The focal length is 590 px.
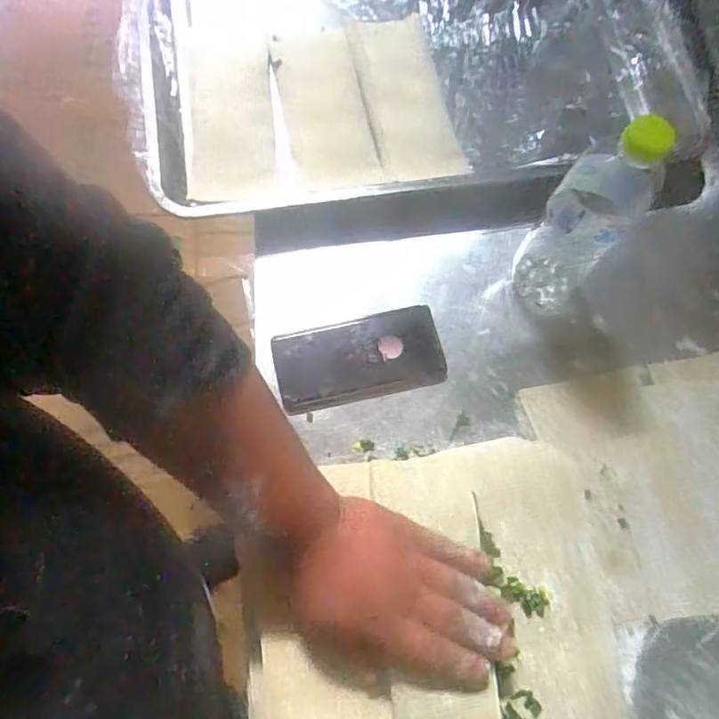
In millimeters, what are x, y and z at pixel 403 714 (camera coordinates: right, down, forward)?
(32, 261, 431)

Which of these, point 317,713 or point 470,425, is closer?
point 317,713

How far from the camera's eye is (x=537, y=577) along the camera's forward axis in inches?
18.71

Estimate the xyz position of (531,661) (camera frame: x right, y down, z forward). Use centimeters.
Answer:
(13.4, 23.5, 45.5)

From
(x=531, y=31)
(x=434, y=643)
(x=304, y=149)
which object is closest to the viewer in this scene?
(x=434, y=643)

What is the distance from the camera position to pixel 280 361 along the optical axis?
584 mm

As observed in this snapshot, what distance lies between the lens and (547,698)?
45.0 centimetres

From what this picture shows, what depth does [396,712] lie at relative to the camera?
0.432 m

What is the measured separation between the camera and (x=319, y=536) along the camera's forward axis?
1.300 ft

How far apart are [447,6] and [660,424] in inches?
22.56

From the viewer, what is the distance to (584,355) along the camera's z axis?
23.75 inches

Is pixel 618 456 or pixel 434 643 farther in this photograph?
pixel 618 456

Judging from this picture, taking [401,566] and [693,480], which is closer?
[401,566]

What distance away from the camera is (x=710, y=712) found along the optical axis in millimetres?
468

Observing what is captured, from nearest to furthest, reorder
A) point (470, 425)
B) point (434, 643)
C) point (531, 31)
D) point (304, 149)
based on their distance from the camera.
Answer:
point (434, 643) < point (470, 425) < point (304, 149) < point (531, 31)

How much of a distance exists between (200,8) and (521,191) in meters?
0.521

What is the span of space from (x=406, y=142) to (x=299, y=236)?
0.549 feet

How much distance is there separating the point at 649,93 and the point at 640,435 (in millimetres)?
351

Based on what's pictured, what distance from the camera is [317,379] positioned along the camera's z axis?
0.576m

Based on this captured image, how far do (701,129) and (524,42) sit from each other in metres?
0.231

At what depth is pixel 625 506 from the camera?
1.843 feet

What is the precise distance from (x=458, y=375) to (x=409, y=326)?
0.229ft

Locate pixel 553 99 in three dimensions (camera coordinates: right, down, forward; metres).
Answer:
(0.216, -0.290, 0.651)
